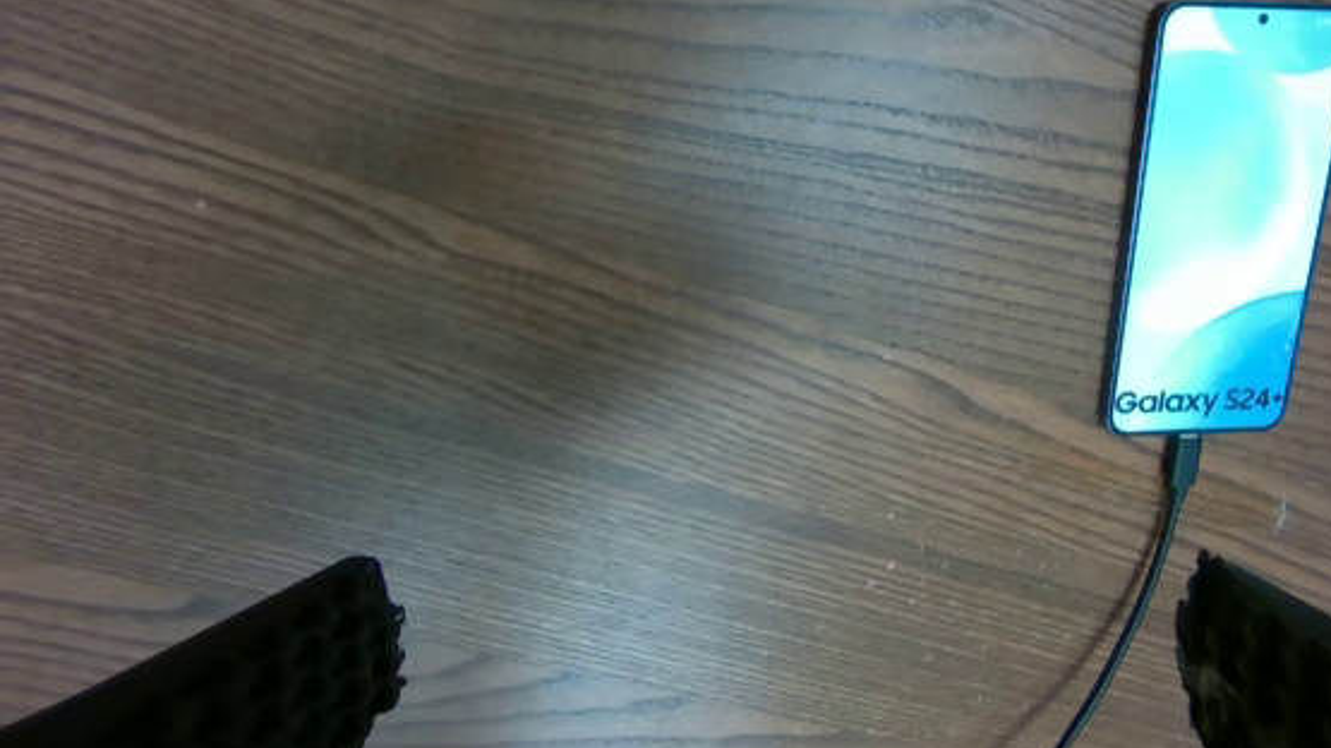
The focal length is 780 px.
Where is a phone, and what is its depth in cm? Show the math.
Position in the image: (1250, 75)
Edge pixels: (1192, 432), (1261, 6)
Size in pixels = sqrt((1261 - 1192)**2 + (432 - 6)**2) = 432 px
Actual size ~ 15.6 cm
Depth = focal length * actual size / size in pixels = 780 * 15.6 / 432 = 28.2 cm
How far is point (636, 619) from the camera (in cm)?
30.3
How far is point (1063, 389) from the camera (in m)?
0.301
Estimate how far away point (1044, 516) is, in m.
0.315
